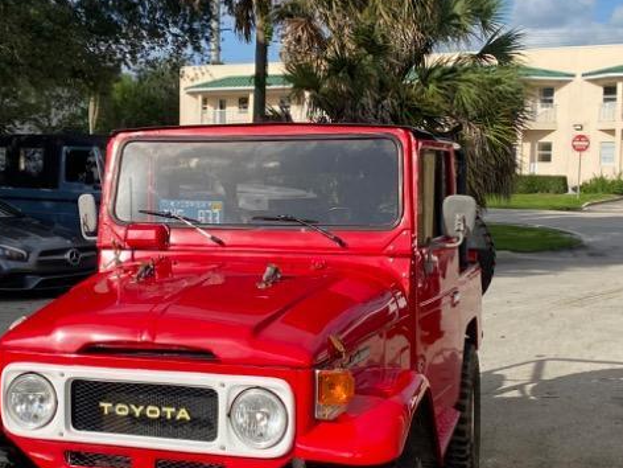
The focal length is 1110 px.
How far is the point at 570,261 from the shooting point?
18.9 m

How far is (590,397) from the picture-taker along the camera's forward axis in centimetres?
809

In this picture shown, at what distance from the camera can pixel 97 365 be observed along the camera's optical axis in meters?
3.49

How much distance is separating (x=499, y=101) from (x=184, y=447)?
13.7 metres

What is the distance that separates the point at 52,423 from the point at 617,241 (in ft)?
69.0

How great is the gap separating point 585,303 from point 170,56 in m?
11.6

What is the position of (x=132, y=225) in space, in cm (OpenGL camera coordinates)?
(-78, 4, -477)

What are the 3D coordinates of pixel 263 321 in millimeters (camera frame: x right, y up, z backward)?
(-156, -281, -3544)

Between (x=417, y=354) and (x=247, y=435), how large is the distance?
4.21 ft

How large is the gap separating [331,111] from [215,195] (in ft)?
39.6

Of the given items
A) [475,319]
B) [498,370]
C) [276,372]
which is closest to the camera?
[276,372]

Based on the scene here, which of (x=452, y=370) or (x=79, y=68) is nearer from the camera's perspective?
(x=452, y=370)

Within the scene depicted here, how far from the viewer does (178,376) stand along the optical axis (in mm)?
3404

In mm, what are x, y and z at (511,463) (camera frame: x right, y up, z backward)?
(1117, -1284, -6313)

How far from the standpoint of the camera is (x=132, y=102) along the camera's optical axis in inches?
2050

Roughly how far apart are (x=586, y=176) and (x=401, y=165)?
50.8 metres

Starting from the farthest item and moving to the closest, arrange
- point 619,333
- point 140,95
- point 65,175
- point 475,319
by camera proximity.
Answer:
point 140,95
point 65,175
point 619,333
point 475,319

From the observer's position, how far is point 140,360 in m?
3.46

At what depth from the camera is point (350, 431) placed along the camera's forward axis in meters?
3.38

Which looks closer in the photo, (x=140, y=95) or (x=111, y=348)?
(x=111, y=348)

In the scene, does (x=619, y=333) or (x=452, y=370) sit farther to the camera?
(x=619, y=333)

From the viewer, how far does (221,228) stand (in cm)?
463

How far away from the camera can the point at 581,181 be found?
51108 mm
